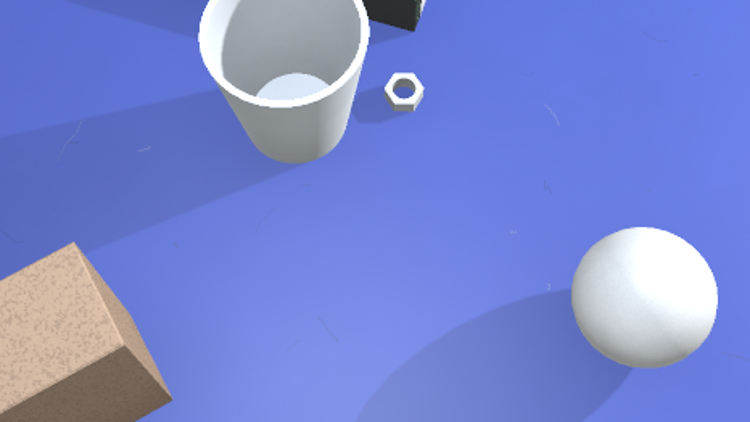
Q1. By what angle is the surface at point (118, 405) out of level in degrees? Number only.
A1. 90

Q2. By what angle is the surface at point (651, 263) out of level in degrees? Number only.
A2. 12

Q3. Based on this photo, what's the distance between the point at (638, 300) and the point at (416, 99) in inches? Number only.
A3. 5.7

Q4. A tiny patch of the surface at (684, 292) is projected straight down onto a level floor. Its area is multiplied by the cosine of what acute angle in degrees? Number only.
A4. 22

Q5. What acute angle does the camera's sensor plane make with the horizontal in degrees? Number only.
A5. 21

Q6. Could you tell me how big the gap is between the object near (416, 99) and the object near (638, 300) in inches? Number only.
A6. 4.2

